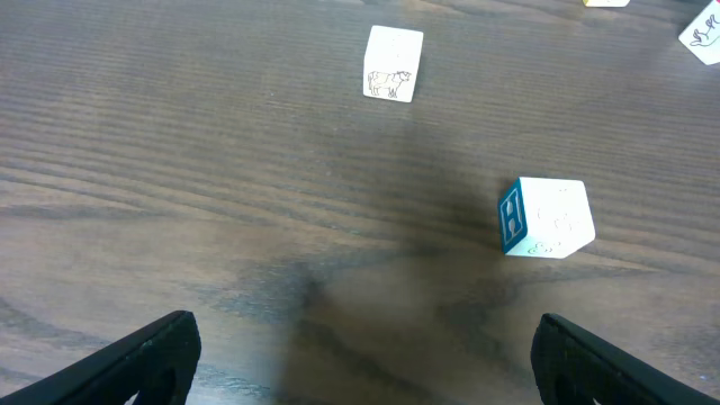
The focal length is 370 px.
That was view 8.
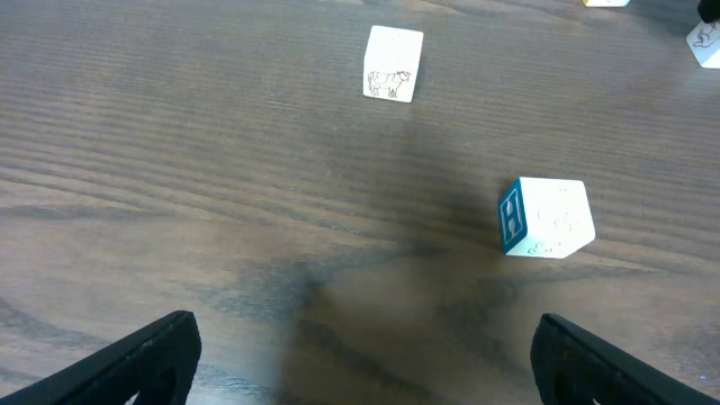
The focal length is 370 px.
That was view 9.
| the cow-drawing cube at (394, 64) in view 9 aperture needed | 3.1cm. |
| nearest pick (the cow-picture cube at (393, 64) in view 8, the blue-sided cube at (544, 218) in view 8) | The blue-sided cube. |
